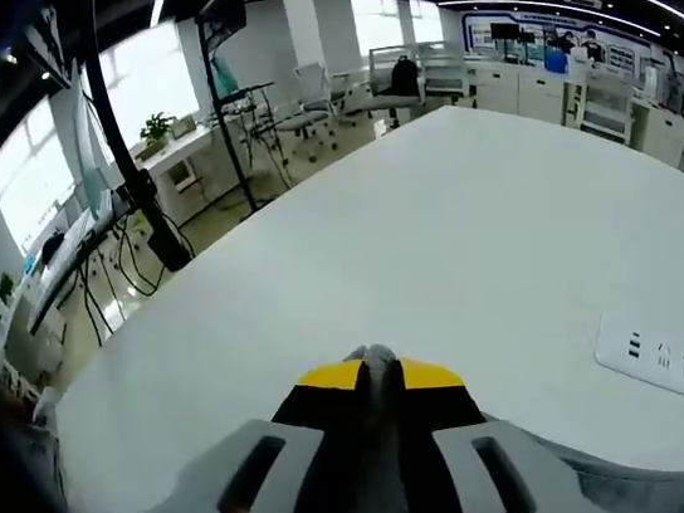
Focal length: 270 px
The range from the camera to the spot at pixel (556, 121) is 142.3 centimeters.
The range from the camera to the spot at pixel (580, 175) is 28.4 centimeters.
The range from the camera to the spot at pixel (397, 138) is 50.8 centimeters.
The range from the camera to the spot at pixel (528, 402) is 12.7 centimeters.
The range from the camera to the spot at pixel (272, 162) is 277.8 centimeters.
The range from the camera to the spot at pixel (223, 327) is 24.8 centimeters.
